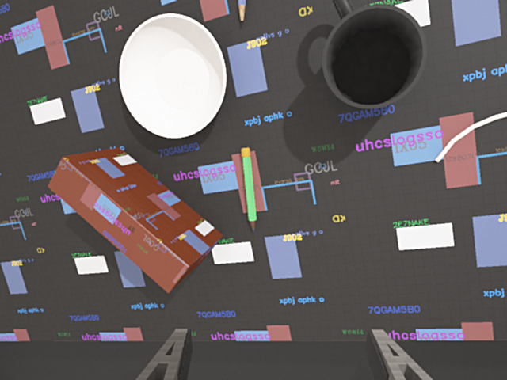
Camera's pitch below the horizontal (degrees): 69
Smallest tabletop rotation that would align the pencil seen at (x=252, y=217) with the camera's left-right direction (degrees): 84
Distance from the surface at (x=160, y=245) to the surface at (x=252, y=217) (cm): 11.1
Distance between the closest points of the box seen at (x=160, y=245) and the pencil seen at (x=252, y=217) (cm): 4.1
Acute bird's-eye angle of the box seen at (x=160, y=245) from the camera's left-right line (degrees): 37
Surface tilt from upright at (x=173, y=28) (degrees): 47
